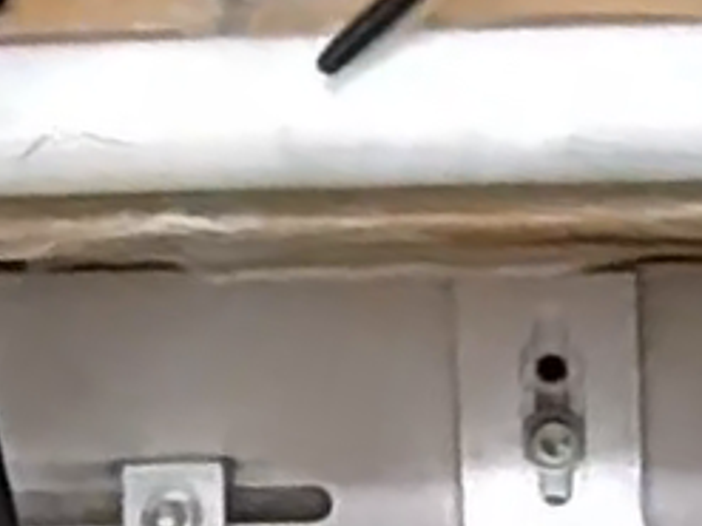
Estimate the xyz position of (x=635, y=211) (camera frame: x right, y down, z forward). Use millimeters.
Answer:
(47, -8, 300)

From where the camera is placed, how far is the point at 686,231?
302mm

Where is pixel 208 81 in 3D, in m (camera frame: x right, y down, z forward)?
(-0.023, -0.030, 0.300)

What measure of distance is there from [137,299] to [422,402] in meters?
0.062

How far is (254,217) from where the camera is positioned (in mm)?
309

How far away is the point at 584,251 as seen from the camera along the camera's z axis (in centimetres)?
31.0

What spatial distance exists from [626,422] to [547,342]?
2.3 cm

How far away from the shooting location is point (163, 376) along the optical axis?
383 millimetres

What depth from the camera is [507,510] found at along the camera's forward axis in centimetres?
37.5

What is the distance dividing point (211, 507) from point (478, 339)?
63 millimetres

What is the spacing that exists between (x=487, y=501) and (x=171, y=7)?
4.82 inches

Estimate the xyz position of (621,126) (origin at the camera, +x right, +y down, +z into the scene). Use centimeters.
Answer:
(4.4, -2.2, 29.2)

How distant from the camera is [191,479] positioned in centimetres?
36.9

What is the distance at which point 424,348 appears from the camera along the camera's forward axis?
37.7cm

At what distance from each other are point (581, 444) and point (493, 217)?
0.086 meters

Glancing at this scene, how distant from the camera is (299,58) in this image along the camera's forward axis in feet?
0.980

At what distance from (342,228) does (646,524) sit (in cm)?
11.1

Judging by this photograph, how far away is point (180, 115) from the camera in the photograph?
30.0cm
